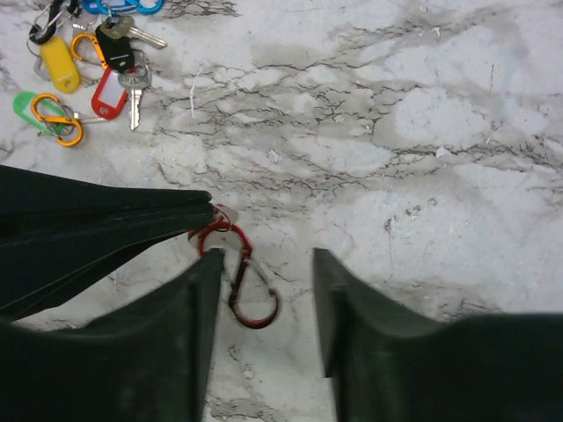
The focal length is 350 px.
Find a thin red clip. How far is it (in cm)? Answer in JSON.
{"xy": [233, 296], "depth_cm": 26.2}
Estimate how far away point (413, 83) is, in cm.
25.5
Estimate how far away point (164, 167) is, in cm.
27.2
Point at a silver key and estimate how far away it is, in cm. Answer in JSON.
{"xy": [135, 81], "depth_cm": 27.5}
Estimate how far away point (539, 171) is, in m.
0.244
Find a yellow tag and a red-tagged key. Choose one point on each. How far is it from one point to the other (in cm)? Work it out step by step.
Yellow tag: at (55, 54), depth ~ 27.9 cm
Red-tagged key: at (110, 96), depth ~ 27.3 cm
Gap in the image plane ~ 6.0 cm
Depth gap = 27.9 - 27.3 = 0.6 cm
Straight-line distance = sqrt(gap in the image plane**2 + depth gap**2) = sqrt(6.0**2 + 0.6**2) = 6.0 cm
